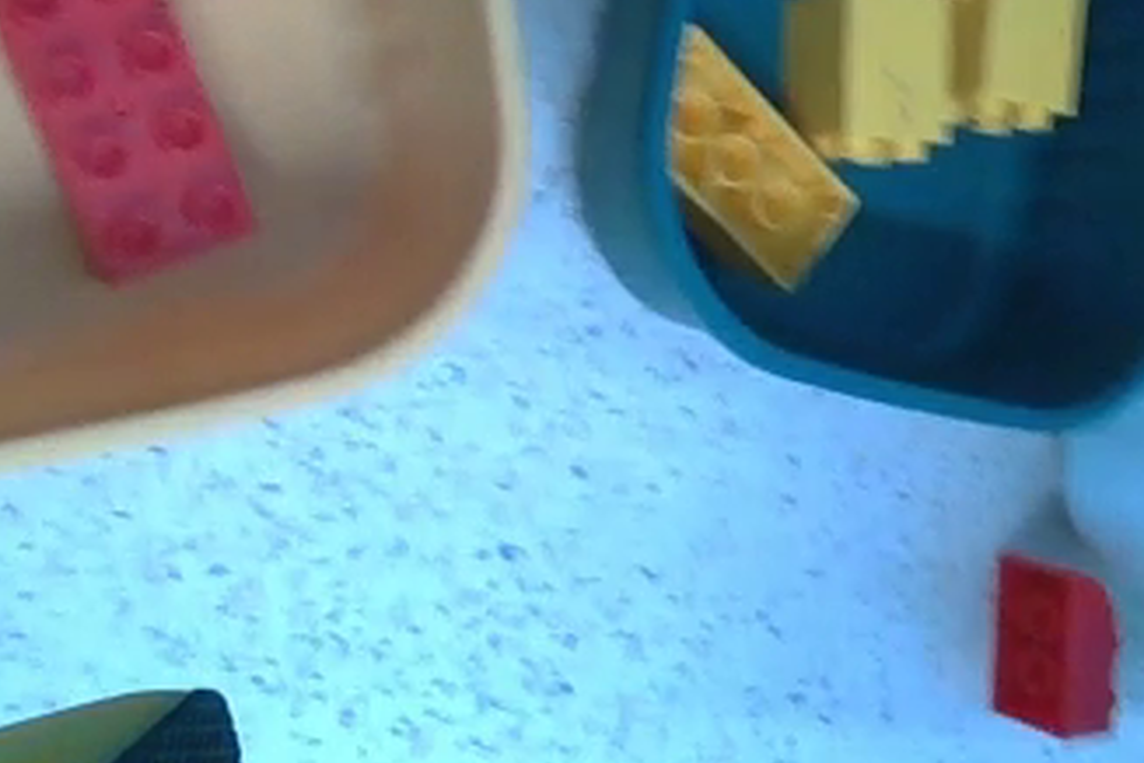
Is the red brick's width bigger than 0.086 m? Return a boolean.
False

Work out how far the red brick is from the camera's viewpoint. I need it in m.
Roughly 0.390 m.

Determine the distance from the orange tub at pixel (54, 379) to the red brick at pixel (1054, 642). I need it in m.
Roughly 0.273 m.

